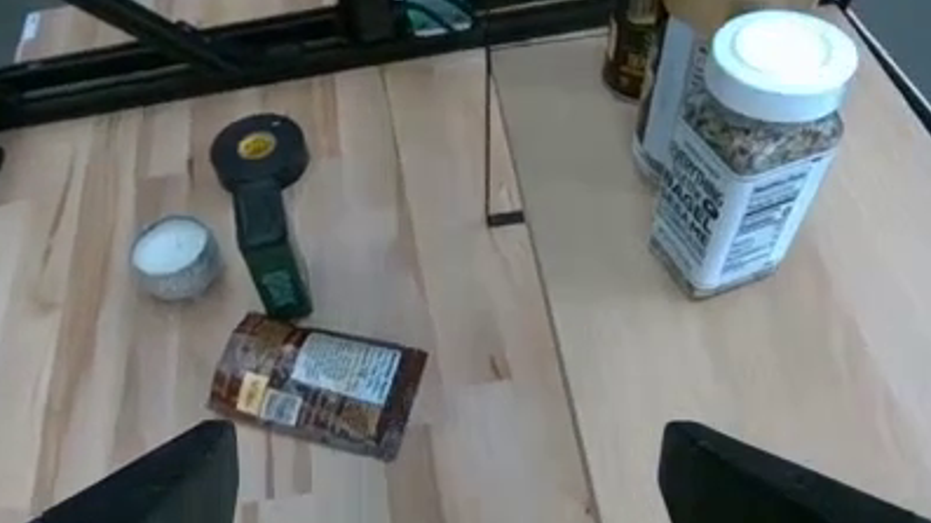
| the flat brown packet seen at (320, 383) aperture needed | 7.2 cm |
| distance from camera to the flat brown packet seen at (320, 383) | 47.9 cm |
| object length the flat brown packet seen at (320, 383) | 12.5 cm |
